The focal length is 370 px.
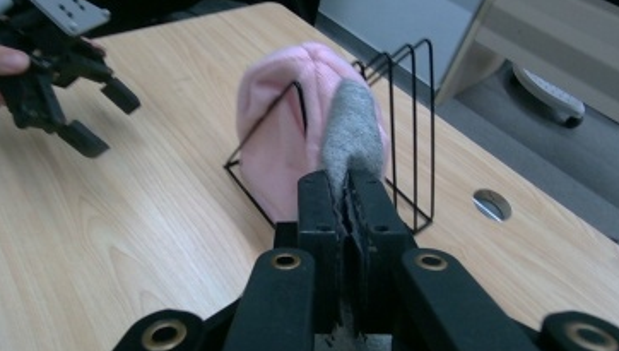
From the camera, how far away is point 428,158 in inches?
19.72

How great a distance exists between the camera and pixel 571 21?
3.812ft

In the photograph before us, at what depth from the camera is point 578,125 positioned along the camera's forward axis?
5.530 ft

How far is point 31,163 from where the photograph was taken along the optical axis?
39.2 centimetres

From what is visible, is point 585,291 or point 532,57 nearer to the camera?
point 585,291

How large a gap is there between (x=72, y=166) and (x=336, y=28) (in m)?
1.682

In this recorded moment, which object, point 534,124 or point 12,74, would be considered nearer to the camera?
point 12,74

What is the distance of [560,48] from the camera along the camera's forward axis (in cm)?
121.5

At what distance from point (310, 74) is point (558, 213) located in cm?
40.2

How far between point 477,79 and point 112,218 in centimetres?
182.0

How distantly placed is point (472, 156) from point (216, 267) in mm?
377

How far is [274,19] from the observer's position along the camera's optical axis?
68.5 centimetres

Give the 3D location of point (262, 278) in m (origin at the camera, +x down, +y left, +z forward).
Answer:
(0.018, 0.008, 0.064)

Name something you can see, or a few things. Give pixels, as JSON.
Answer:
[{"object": "grey cloth", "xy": [353, 130]}]

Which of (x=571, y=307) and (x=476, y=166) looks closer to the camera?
(x=571, y=307)

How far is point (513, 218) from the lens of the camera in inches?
17.90

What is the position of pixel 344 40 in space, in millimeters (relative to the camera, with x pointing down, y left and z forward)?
(-672, -174, 1850)

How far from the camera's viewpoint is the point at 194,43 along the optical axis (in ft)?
1.940
